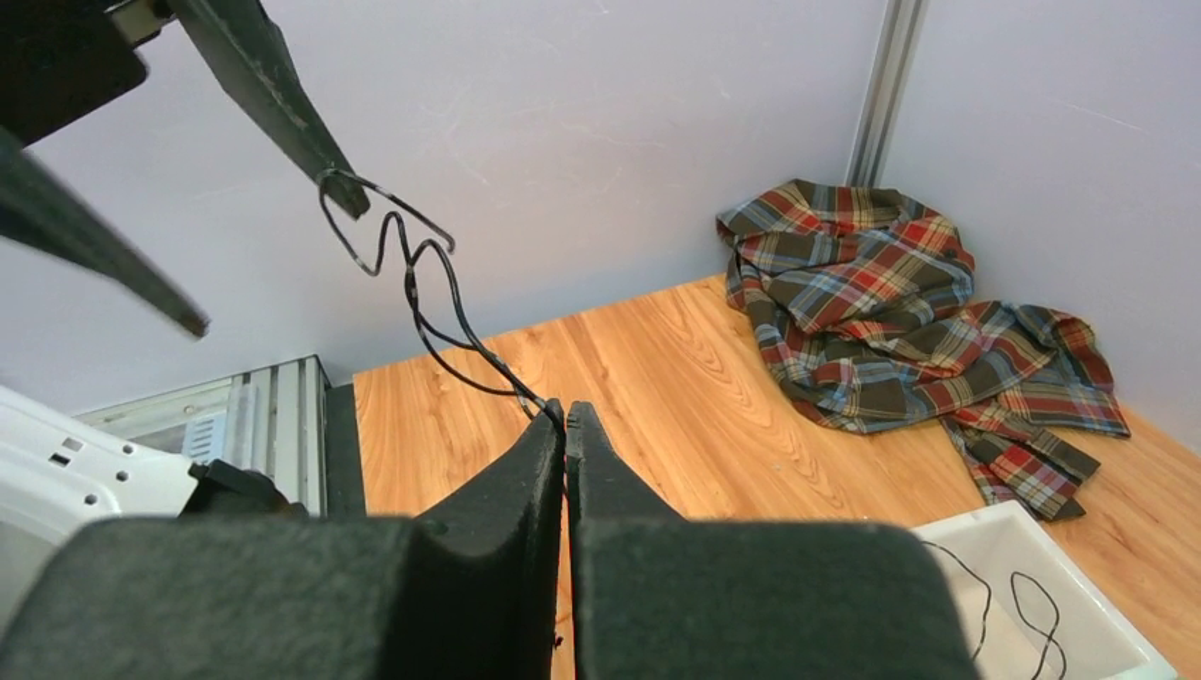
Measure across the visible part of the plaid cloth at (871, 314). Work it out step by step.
Actual span ≈ 43.1 cm
Opposite edges: (720, 234), (1091, 430)
Span in the image = √((1091 - 720)² + (430 - 234)²) = 420 px
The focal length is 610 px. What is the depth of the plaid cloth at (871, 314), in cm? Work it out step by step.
Distance = focal length · actual span / span in the image = 610 · 43.1 / 420 = 62.6 cm
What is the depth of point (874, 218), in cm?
74.8
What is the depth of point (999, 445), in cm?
53.7
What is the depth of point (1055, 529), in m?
0.489
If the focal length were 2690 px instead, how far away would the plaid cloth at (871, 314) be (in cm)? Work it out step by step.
Distance = focal length · actual span / span in the image = 2690 · 43.1 / 420 = 276.0 cm
